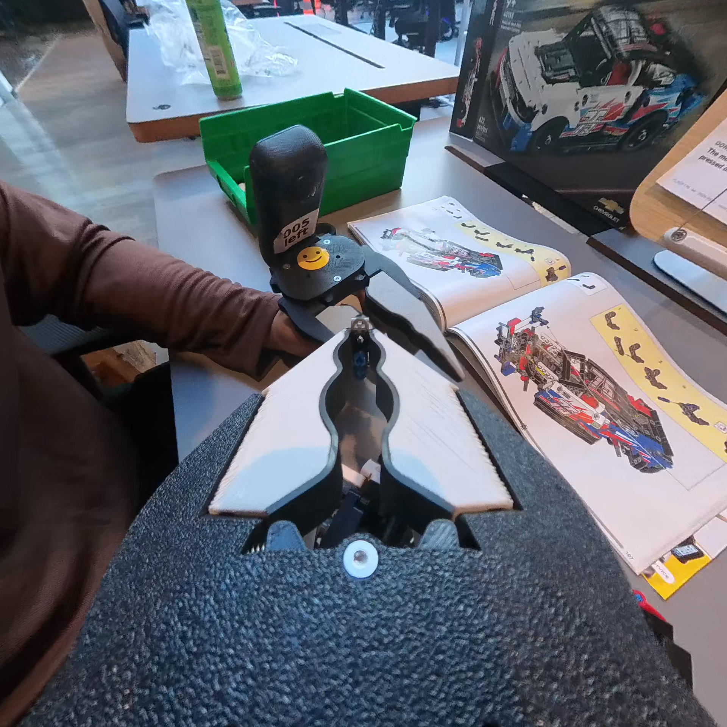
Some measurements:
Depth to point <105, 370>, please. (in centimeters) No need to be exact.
96 centimeters
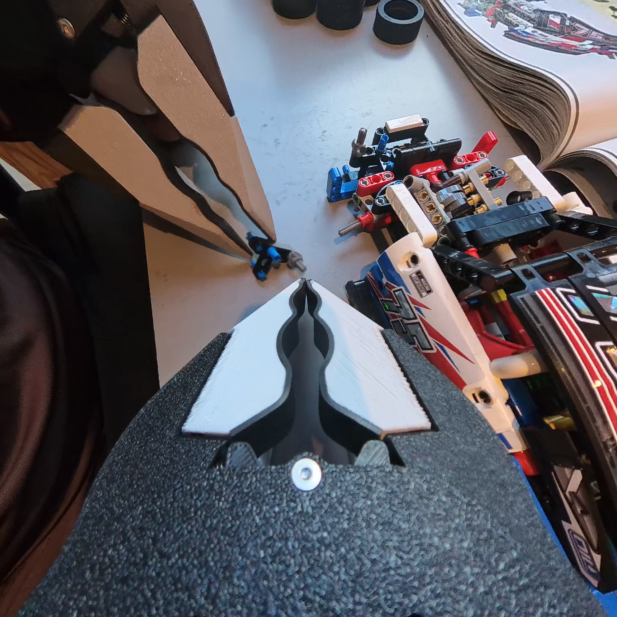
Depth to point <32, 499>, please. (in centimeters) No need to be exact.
17 centimeters
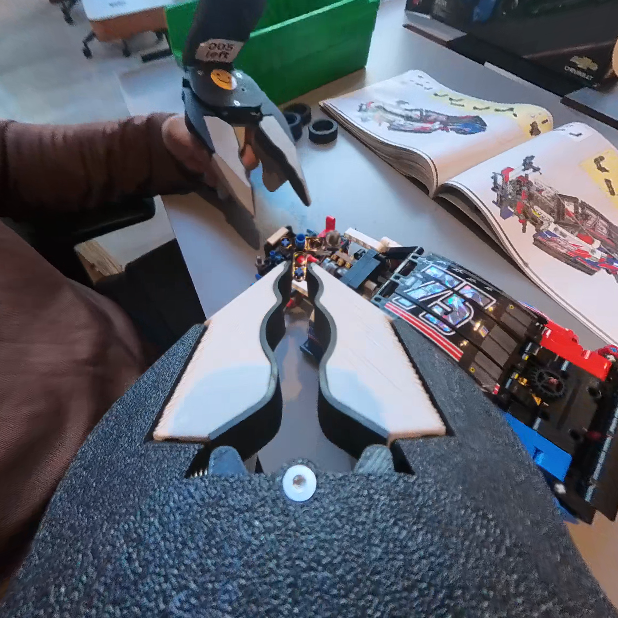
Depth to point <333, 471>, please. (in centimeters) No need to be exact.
22 centimeters
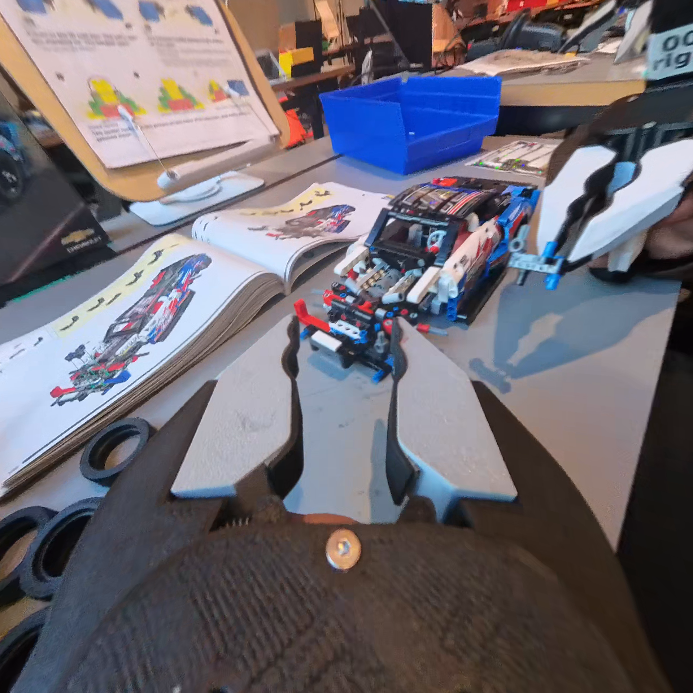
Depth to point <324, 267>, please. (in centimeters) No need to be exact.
33 centimeters
